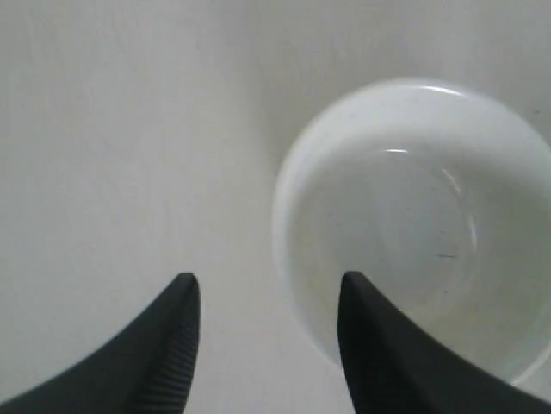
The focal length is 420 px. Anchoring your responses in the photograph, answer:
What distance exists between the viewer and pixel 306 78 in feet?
0.707

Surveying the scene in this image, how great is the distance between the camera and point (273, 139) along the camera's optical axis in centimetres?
20.9

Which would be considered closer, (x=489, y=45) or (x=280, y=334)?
(x=280, y=334)

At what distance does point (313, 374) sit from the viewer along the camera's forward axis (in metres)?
0.197

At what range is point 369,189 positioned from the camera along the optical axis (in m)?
0.210

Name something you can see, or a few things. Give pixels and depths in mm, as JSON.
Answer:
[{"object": "white bowl", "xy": [413, 224], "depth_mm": 211}]

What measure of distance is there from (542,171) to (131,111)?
20.7 cm

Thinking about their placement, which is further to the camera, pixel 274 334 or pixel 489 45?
pixel 489 45

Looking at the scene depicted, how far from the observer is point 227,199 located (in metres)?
0.202

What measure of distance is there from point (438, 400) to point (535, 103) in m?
0.223

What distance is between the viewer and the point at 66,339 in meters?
0.188

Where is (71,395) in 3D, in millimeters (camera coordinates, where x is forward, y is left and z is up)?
(62, 30, -30)

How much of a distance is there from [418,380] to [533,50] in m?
0.235

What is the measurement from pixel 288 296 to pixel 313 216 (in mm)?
39

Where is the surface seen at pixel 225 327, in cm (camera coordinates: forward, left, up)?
(19.3, 2.2, -6.2)

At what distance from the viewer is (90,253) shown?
19.3cm

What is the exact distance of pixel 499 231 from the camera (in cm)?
21.3
